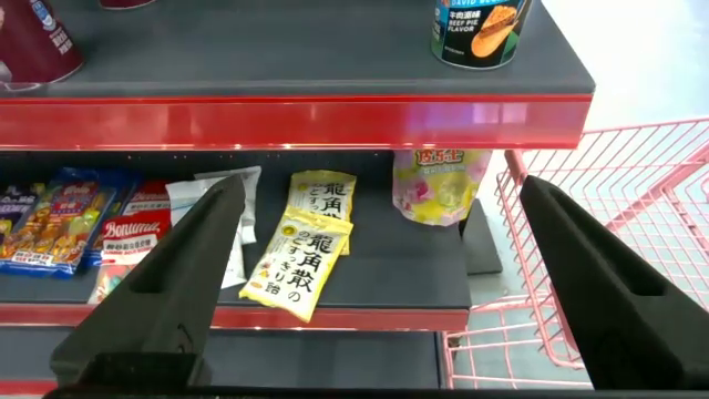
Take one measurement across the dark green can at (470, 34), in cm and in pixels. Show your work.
True size ≈ 6.0 cm
Endpoints: (432, 34), (520, 34)
Apparent size = 520 - 432 = 88 px
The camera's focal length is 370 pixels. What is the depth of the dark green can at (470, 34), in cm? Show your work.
Distance = focal length × true size / apparent size = 370 × 6.0 / 88 = 25.2 cm
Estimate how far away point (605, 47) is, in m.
1.897
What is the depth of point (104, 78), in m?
0.276
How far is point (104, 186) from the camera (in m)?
0.718
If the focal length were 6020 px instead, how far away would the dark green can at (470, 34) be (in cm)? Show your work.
Distance = focal length × true size / apparent size = 6020 × 6.0 / 88 = 410.5 cm
